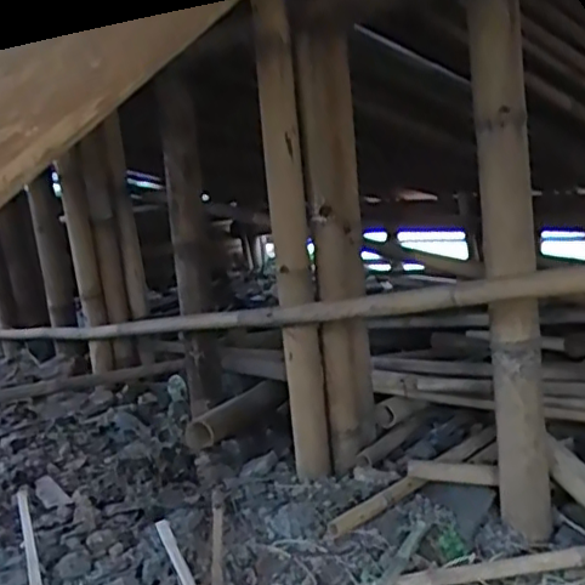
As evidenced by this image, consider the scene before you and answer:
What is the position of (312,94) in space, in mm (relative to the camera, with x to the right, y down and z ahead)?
(40, -400, 1435)

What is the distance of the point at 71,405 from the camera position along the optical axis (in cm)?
234.3

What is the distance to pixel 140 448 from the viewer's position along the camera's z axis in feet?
6.01

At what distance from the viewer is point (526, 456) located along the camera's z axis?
4.430 feet

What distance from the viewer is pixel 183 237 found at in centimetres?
209.8

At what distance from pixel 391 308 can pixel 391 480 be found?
470 mm

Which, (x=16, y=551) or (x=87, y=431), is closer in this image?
(x=16, y=551)

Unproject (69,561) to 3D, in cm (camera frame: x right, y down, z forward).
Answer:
(-41.8, 50.5, 134.1)

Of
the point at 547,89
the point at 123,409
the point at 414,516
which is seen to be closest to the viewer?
the point at 414,516

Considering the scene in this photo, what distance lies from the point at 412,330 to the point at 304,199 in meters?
0.89

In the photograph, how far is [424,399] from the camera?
5.659 ft

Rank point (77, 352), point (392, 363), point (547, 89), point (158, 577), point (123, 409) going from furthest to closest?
1. point (77, 352)
2. point (123, 409)
3. point (392, 363)
4. point (547, 89)
5. point (158, 577)

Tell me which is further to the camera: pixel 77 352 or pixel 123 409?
pixel 77 352

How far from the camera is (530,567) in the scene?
4.093 ft

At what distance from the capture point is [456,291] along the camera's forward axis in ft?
3.87

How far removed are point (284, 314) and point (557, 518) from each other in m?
0.70

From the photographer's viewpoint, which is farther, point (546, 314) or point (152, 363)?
point (152, 363)

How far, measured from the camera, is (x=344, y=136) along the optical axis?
60.02 inches

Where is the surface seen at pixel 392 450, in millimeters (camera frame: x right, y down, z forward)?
(254, 402, 1804)

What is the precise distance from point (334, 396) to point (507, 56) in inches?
33.09

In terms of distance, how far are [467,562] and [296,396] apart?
1.818 feet

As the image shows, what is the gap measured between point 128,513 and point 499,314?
0.91 m

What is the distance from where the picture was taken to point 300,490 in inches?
63.64
